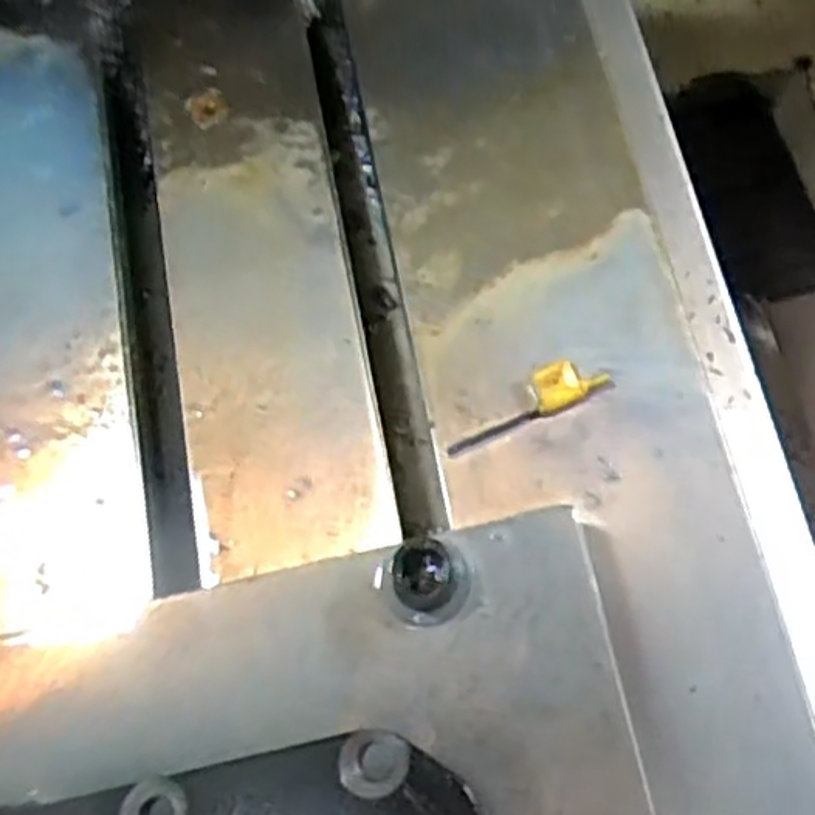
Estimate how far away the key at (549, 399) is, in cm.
40.0
